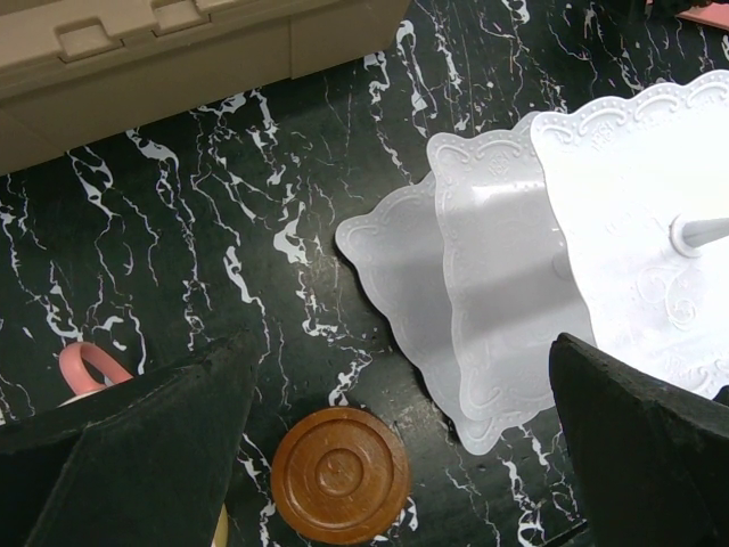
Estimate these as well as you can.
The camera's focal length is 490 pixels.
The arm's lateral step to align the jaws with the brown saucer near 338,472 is 0.056m to the left.
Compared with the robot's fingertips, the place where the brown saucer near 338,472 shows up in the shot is lower.
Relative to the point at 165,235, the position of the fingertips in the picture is lower.
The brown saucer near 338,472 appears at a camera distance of 0.409m.
